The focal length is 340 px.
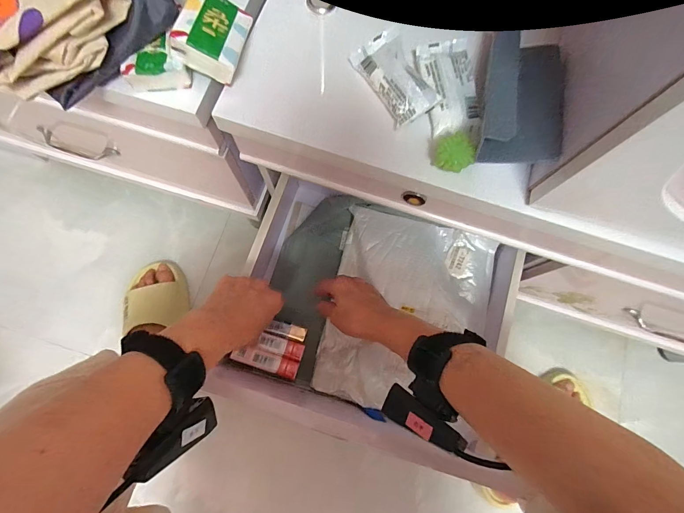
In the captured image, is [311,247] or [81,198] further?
[81,198]

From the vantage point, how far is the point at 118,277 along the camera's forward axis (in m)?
0.653

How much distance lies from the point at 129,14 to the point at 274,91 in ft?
0.419

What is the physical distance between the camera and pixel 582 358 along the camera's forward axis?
636 millimetres

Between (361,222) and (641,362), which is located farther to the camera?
(641,362)

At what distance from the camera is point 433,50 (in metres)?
0.331

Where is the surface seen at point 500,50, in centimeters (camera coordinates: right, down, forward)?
(14.3, -18.6, 30.8)

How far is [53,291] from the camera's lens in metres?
0.633

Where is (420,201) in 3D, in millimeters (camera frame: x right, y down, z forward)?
(82, -58, 357)

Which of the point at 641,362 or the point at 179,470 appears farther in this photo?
the point at 641,362

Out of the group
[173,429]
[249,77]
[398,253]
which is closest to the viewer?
[173,429]

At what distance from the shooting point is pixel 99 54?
28.3 centimetres

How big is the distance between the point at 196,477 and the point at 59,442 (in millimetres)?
489

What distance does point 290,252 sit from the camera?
1.660 feet

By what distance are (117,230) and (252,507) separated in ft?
1.856

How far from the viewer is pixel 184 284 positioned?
625mm

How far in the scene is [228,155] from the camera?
1.387 ft

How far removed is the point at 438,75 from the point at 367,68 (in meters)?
0.066

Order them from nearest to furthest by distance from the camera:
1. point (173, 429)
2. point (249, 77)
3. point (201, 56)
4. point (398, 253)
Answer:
point (173, 429)
point (201, 56)
point (249, 77)
point (398, 253)

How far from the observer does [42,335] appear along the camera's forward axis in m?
0.609

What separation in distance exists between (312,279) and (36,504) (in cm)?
37.6

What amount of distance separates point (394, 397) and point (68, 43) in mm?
397

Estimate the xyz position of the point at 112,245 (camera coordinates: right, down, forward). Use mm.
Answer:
(-449, -22, 666)
